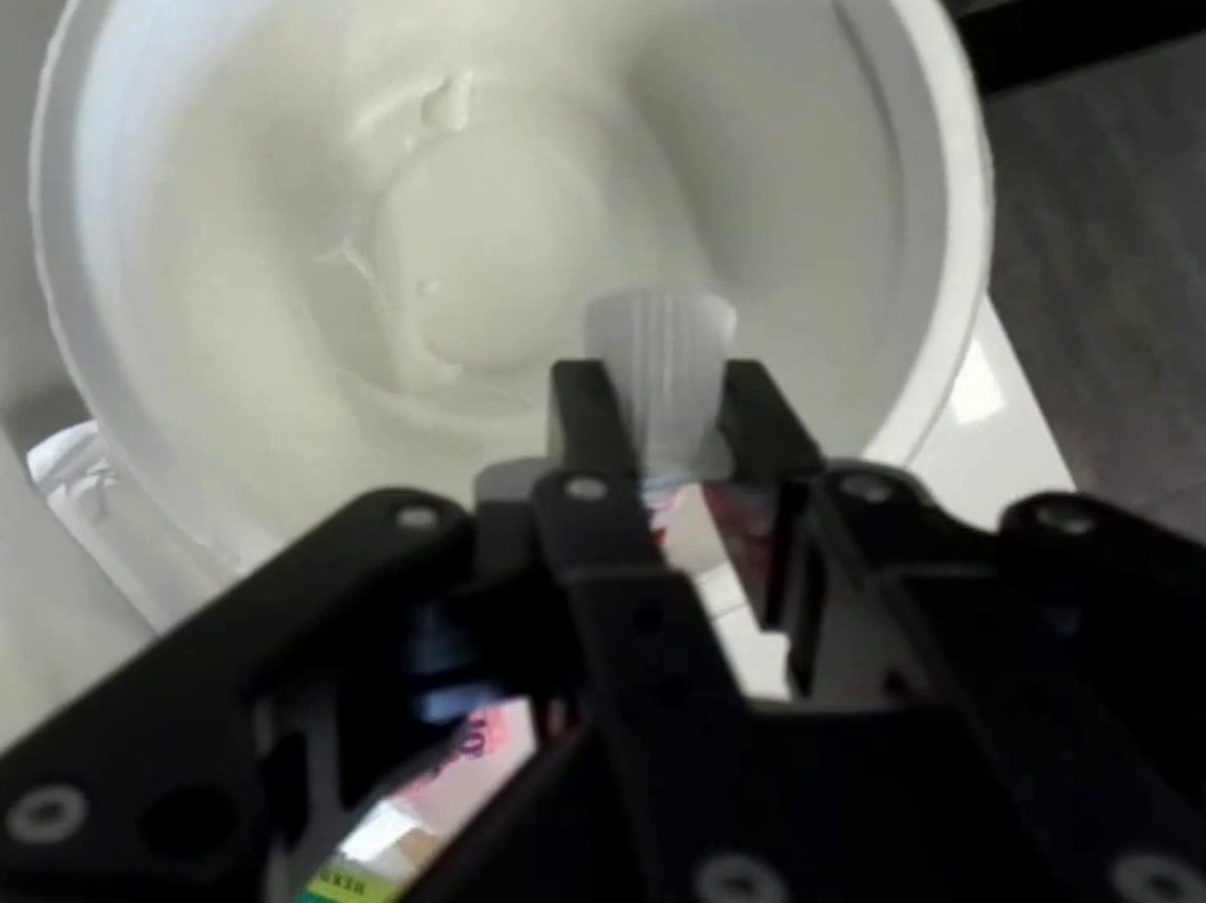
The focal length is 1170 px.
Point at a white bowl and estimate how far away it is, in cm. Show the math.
Location: (207, 152)
Endpoints: (34, 238), (958, 38)
Apparent span = √((958 − 34)² + (238 − 38)²) = 945 px
Real span ≈ 15.9 cm
Depth = focal length × real span / apparent span = 1170 × 15.9 / 945 = 19.7 cm
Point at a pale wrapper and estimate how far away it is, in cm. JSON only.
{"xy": [136, 535], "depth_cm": 22.4}
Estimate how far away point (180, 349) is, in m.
0.20
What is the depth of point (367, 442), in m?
0.23
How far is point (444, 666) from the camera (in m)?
0.12
